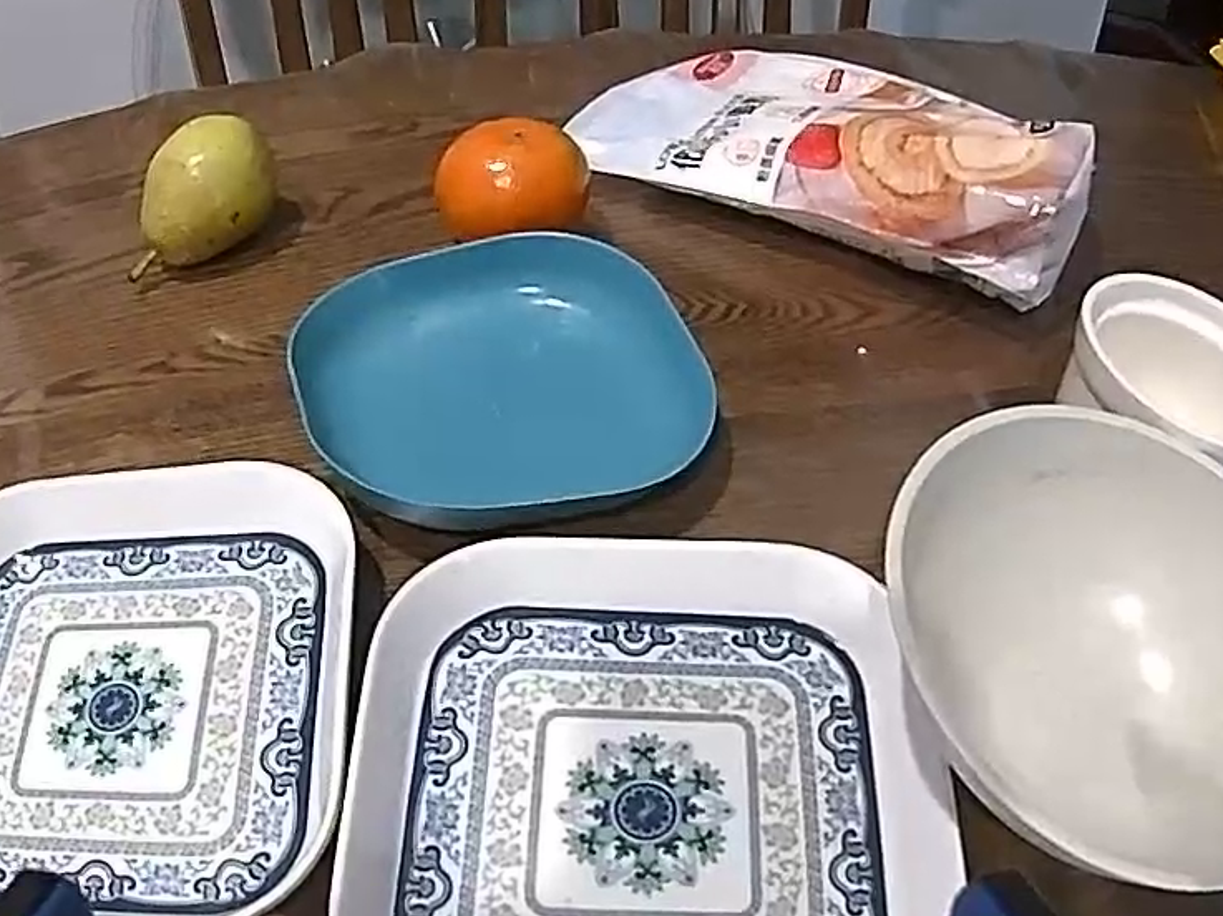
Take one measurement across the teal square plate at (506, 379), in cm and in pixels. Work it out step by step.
Physical span ≈ 13.1 cm
Opposite edges: (304, 428), (694, 340)
Span in the image = √((694 - 304)² + (428 - 340)²) = 400 px
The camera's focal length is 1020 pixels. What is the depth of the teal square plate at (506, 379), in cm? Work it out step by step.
Distance from the camera = focal length · physical span / span in the image = 1020 · 13.1 / 400 = 33.4 cm
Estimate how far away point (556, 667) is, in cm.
27.7
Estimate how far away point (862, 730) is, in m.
0.261
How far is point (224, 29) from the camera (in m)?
1.098
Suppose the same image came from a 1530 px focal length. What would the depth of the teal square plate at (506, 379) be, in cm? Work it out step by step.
Distance from the camera = focal length · physical span / span in the image = 1530 · 13.1 / 400 = 50.1 cm
